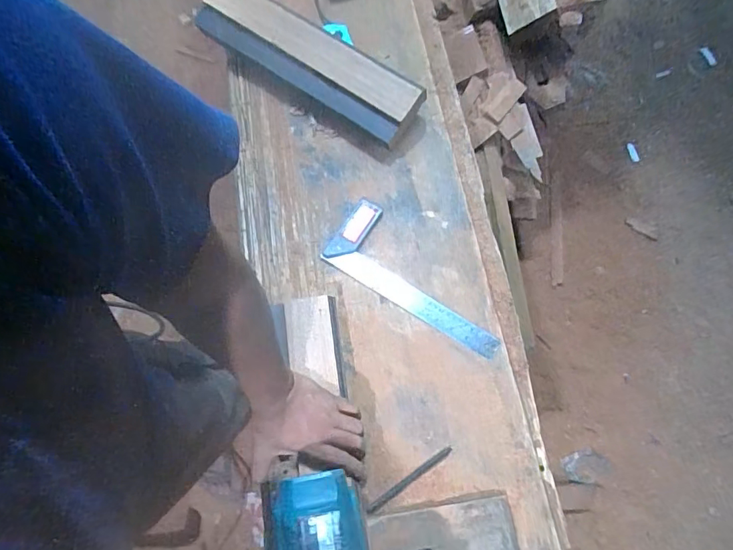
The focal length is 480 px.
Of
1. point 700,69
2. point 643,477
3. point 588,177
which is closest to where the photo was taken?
point 643,477

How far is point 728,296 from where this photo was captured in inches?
64.86

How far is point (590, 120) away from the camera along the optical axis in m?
1.89

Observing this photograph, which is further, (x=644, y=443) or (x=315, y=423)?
(x=644, y=443)

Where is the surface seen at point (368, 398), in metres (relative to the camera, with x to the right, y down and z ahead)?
(0.003, 0.176, 0.689)

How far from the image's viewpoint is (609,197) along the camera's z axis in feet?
5.90

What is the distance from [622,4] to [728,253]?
121.5cm

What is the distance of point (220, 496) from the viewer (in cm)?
124.6

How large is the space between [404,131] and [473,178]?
14.7cm

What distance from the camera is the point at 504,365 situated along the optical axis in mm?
712

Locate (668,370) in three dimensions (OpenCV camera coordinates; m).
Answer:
(0.966, 0.305, 1.546)

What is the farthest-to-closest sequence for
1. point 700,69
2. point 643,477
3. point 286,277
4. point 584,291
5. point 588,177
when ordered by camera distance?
1. point 700,69
2. point 588,177
3. point 584,291
4. point 643,477
5. point 286,277

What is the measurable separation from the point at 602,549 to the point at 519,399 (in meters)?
1.03

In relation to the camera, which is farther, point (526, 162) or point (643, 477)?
point (643, 477)

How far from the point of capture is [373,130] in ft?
2.71

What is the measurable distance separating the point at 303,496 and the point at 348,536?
0.06 metres

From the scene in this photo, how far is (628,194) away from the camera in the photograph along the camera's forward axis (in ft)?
5.88

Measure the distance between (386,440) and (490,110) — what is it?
81.8cm

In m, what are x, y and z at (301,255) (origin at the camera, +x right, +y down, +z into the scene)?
(-0.103, -0.030, 0.761)

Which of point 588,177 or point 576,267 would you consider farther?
point 588,177

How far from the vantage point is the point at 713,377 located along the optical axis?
154.0 centimetres

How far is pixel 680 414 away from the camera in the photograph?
1499 millimetres

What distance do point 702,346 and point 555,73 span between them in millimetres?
1017
